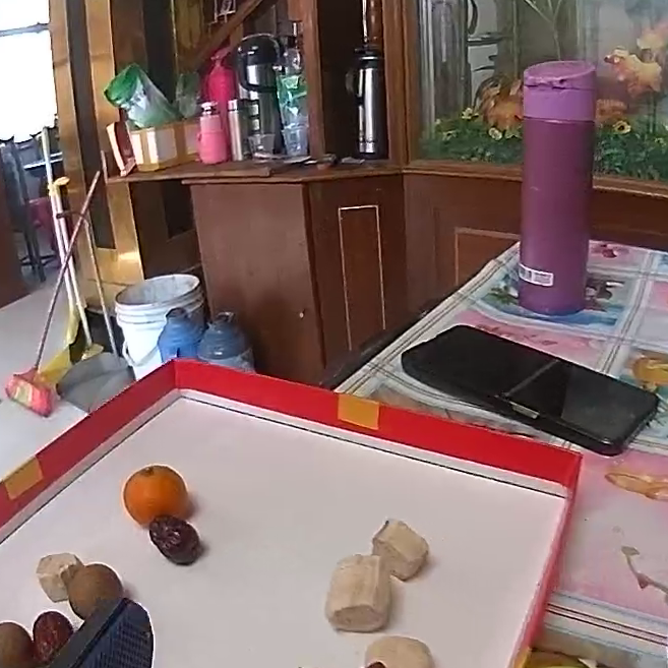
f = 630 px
Question: If the black phone started tipping sideways toward the pale chunk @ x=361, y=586, which side of the black phone, right or left as the camera sees it, would need a brace?
Answer: left

Question: After a horizontal flip of the picture, would the black phone sit further to the left or right than the pale chunk?
Answer: left

Question: If you stood in front of the camera looking at it, would the purple bottle @ x=559, y=89 be on your right?
Answer: no

Question: A crop window starts centred on the image; to move it farther from the purple bottle @ x=559, y=89, should it slide right or left?
Answer: left

